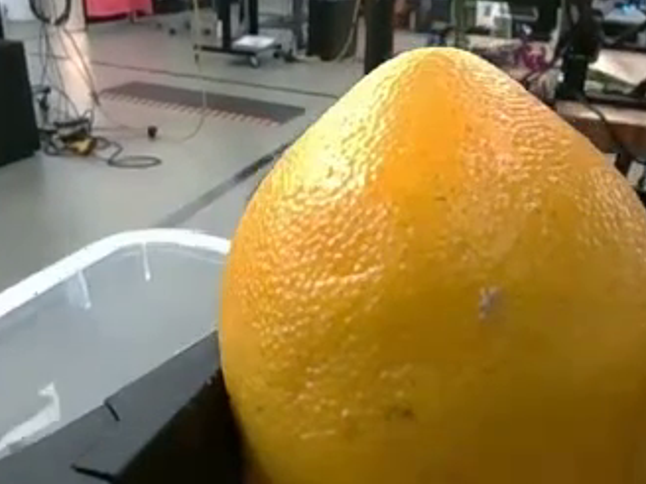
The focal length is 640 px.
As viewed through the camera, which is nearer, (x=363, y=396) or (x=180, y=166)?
(x=363, y=396)

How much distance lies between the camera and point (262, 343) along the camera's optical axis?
78 millimetres

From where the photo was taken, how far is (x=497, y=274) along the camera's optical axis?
0.068m

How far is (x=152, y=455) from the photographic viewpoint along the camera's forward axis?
6.9 centimetres

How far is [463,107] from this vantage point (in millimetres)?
78

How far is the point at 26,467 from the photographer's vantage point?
6.4 cm

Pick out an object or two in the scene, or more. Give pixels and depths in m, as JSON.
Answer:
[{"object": "lemon", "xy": [455, 319], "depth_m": 0.068}]

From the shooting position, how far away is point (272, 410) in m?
0.076

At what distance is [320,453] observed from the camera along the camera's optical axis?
0.238ft

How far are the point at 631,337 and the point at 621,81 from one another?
5.124 ft

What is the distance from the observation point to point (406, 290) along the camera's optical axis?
2.73 inches

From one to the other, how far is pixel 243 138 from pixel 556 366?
3575 millimetres

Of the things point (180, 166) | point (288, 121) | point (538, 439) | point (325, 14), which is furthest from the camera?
point (325, 14)

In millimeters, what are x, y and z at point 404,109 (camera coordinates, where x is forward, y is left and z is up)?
(79, -10, 17)

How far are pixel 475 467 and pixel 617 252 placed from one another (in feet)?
0.099

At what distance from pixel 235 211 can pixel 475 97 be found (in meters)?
2.663

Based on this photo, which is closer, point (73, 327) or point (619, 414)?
point (619, 414)

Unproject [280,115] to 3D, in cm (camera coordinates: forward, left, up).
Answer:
(396.6, 24.8, 77.8)
